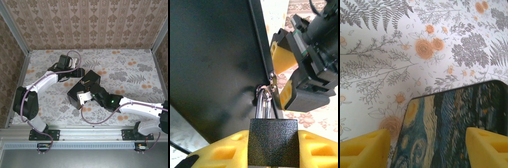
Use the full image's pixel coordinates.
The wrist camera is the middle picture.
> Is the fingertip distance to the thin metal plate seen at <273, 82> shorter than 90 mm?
Yep
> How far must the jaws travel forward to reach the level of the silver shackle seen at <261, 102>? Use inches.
1.2 in
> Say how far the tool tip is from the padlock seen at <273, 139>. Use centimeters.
1.2 cm
